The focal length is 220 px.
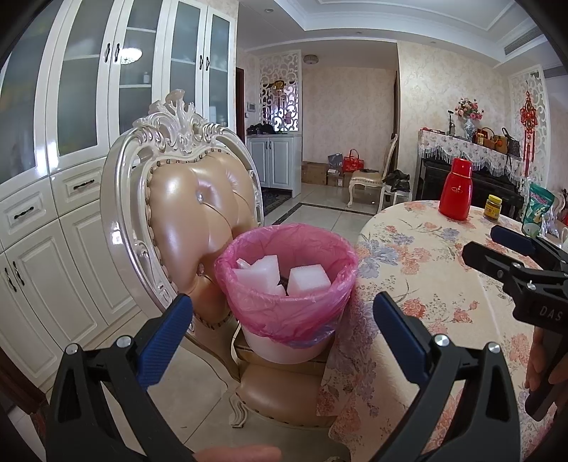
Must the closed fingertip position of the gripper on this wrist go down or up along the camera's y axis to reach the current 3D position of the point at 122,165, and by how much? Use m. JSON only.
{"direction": "up", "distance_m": 0.124}

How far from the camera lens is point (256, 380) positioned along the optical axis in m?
0.45

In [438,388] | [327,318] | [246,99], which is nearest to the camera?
[438,388]

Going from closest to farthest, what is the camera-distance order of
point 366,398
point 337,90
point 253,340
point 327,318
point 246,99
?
point 366,398, point 327,318, point 253,340, point 246,99, point 337,90

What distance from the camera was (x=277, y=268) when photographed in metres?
0.41

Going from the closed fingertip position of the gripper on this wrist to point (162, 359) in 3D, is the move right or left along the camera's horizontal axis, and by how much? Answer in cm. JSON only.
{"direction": "left", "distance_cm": 5.0}

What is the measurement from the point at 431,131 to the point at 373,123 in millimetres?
1801

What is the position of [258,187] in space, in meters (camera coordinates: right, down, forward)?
(-0.078, -0.150, 0.694)

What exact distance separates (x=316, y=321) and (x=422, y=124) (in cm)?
292.3

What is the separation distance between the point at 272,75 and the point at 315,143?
1.65m

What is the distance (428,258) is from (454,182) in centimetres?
44.3

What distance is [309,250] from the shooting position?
0.48m

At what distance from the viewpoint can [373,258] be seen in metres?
0.44

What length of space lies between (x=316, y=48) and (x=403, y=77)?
1439mm

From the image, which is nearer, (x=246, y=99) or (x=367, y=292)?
(x=367, y=292)

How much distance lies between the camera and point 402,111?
2.18 m

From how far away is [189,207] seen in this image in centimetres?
34.4

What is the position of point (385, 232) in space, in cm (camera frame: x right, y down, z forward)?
(27.7, -0.3, 55.1)

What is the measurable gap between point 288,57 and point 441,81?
2.34m

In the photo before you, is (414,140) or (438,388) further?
(414,140)

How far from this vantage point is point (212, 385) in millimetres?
801

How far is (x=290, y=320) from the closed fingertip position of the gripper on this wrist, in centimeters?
18.9

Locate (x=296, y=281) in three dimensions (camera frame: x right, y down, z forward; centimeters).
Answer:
(2.2, 8.0, 36.4)

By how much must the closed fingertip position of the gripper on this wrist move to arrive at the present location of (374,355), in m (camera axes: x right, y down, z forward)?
(0.122, 0.127, 0.112)

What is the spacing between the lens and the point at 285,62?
2.74 metres

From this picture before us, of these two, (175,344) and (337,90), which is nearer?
(175,344)

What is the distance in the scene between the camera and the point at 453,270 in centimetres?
37.7
